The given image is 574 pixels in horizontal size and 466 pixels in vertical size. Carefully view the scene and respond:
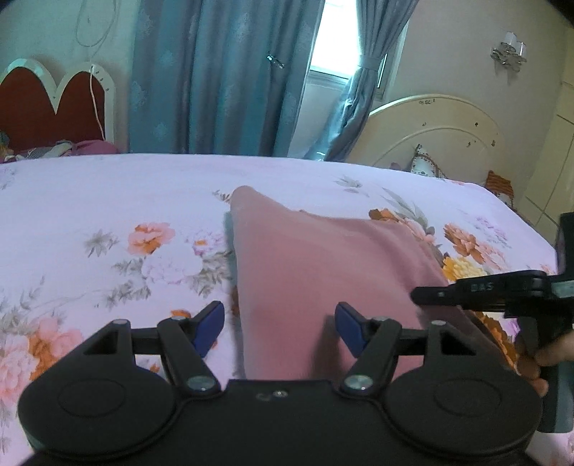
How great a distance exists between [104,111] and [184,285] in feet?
4.401

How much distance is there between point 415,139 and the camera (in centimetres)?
137.5

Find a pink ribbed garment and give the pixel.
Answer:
(323, 258)

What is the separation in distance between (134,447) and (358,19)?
1468 mm

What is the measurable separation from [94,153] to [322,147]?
1.172 m

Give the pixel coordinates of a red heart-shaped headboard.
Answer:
[47,108]

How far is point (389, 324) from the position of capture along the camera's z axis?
0.096m

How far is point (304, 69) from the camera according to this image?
1.025 metres

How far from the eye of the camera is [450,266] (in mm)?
347

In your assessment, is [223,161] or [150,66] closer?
[223,161]

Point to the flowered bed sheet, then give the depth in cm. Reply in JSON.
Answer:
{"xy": [108, 201], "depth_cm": 32.1}

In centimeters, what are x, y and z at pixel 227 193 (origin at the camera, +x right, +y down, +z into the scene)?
(-8.0, -7.4, 38.7)

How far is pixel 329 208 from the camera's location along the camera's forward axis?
40.3 centimetres

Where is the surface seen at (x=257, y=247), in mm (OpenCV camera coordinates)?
(-20, 4, 227)

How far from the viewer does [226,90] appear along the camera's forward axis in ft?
3.558

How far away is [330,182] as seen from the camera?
472 mm

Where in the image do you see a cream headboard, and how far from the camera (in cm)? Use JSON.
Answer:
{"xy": [431, 133], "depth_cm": 135.3}

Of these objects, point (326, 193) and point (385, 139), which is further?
point (385, 139)

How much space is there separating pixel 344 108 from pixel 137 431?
1.417 metres

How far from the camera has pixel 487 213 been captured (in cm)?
55.2

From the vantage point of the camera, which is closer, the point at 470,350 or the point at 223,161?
the point at 470,350
